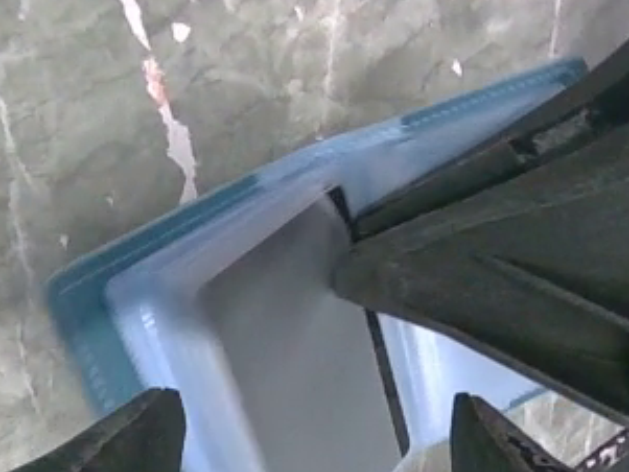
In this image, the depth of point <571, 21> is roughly 25 centimetres.
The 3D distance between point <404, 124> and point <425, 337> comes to 6 centimetres.
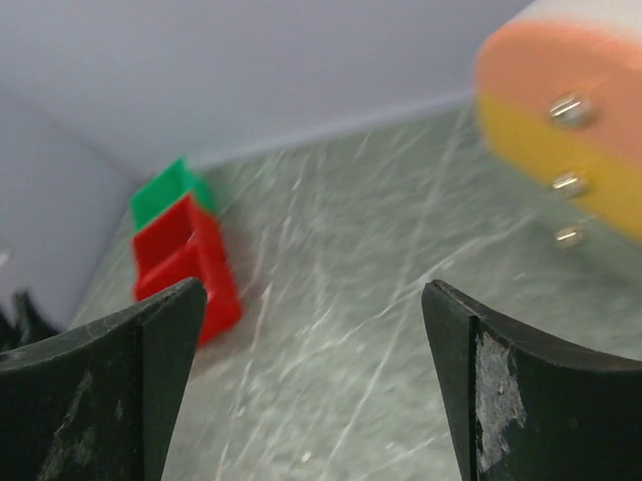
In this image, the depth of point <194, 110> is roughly 73 centimetres.
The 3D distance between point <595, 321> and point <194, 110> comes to 69 centimetres.
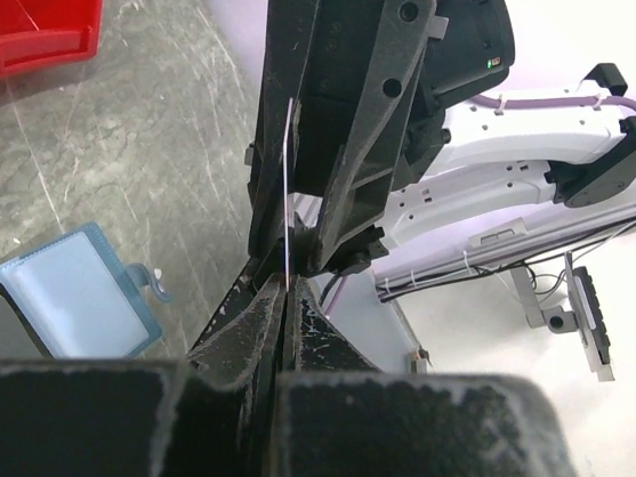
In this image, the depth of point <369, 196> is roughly 22 centimetres.
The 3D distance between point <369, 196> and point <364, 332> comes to 61 centimetres.
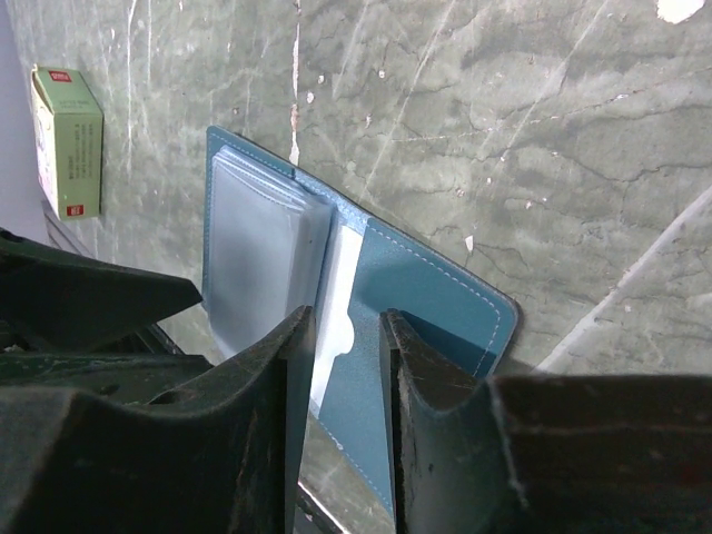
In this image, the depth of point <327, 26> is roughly 15 centimetres.
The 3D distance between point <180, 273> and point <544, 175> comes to 25 centimetres.
